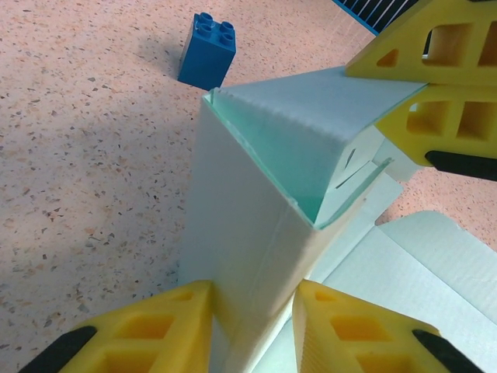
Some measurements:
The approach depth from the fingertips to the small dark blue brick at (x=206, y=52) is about 0.16 m.
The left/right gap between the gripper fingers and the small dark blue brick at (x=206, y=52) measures 0.03 m to the left.
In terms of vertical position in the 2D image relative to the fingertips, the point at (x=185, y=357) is further down.
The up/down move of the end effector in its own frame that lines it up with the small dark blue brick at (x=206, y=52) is 0.06 m up.
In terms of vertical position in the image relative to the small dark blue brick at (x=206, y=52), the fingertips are further down.
